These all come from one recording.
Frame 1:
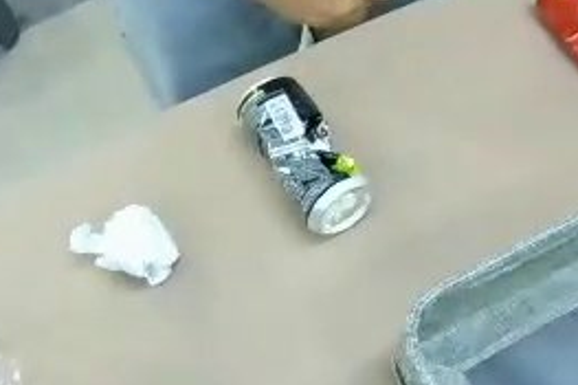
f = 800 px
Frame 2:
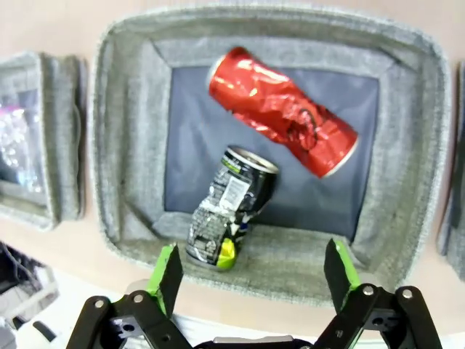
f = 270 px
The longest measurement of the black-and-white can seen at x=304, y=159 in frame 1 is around twelve centimetres.
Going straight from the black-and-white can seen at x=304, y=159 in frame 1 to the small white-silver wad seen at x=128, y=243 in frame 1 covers thirteen centimetres.
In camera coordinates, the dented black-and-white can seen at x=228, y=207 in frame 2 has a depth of twenty-three centimetres.
